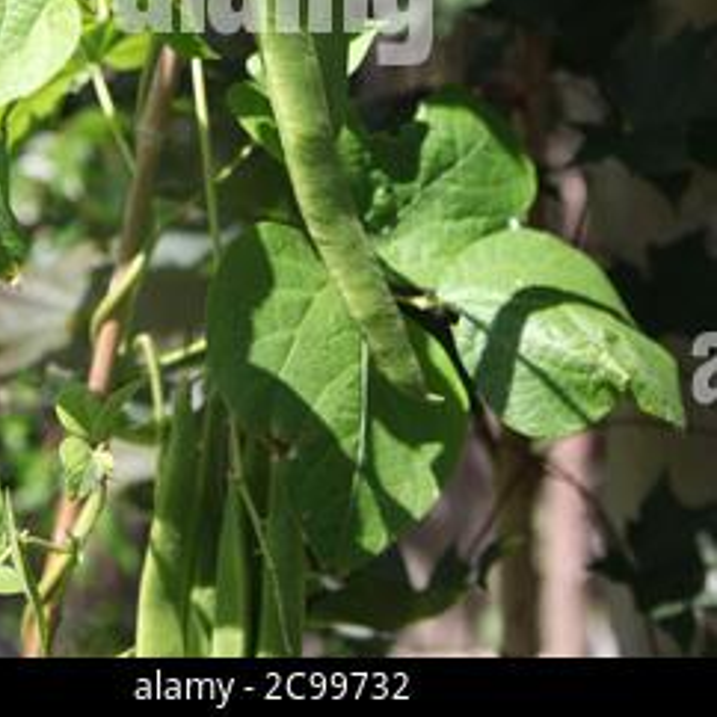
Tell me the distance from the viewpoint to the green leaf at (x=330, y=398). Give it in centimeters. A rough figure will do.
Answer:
Around 86 cm.
